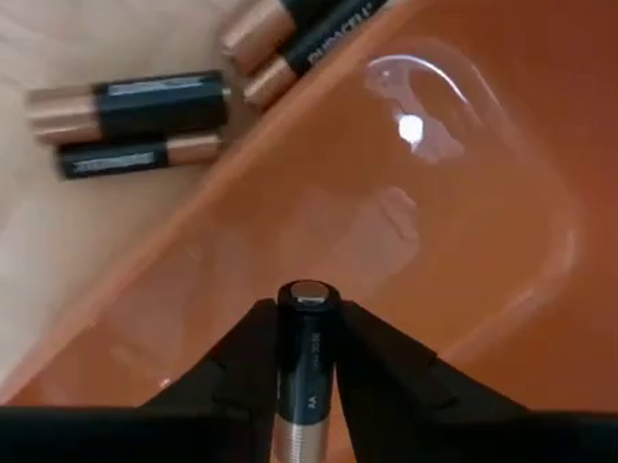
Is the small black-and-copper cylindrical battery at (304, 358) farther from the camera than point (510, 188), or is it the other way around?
point (510, 188)
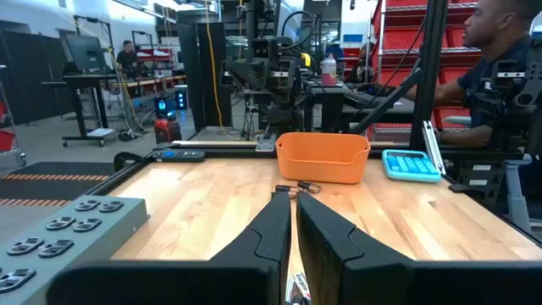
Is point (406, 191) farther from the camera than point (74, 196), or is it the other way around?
point (74, 196)
